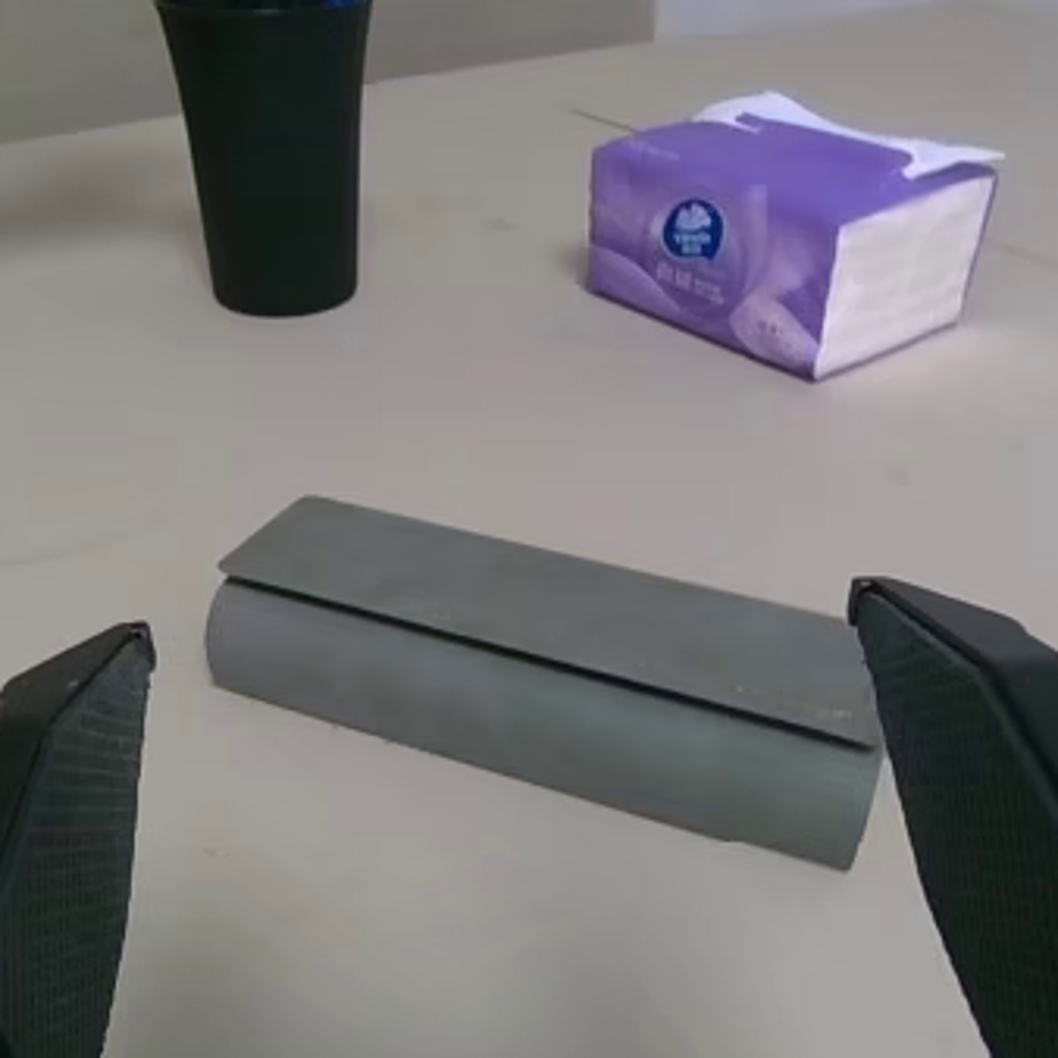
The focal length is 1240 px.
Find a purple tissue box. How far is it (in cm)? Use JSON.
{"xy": [787, 242], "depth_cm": 43.2}
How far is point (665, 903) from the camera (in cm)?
25.4
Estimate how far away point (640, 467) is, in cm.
40.1
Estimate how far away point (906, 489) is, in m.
0.39
